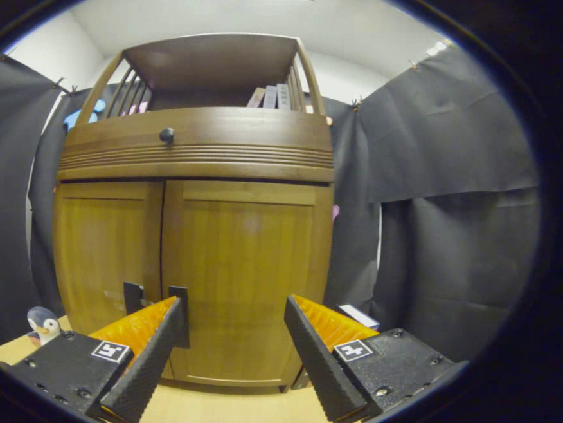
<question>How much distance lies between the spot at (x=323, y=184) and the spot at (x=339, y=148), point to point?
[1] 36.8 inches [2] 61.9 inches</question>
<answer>1</answer>
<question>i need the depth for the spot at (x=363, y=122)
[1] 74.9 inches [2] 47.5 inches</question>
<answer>2</answer>
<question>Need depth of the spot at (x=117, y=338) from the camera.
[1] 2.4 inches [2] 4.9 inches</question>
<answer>1</answer>
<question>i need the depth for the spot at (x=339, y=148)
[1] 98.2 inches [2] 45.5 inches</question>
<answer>2</answer>
